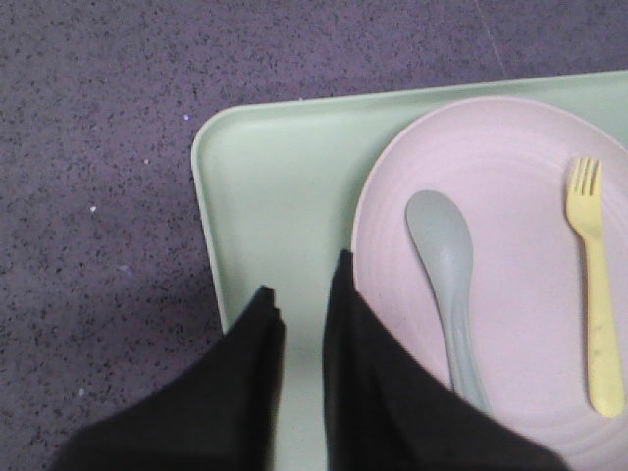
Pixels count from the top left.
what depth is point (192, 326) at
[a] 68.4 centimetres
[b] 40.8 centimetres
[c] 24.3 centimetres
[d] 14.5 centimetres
c

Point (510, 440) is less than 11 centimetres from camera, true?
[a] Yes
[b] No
a

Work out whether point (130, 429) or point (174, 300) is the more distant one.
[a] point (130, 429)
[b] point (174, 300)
b

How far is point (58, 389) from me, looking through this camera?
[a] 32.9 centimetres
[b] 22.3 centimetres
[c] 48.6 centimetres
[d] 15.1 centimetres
b

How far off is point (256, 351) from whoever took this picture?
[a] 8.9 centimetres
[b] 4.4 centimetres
a

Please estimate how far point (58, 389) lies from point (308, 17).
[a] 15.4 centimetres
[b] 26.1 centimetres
b

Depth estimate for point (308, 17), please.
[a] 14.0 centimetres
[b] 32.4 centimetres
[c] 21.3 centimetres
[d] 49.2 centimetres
b

